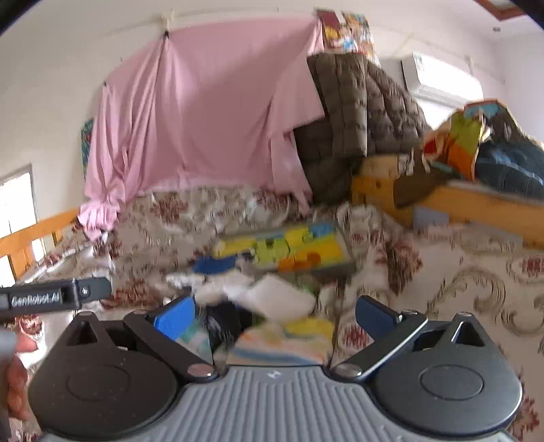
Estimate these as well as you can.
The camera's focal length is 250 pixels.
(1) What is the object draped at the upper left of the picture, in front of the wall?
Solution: It is a large piece of pink fabric.
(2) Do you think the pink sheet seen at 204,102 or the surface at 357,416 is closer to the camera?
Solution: The surface at 357,416, I think.
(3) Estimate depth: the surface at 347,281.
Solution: It's roughly 18.5 in from the lens.
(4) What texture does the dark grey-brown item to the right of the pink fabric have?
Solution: A quilted texture.
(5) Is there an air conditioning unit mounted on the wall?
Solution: Yes, there is.
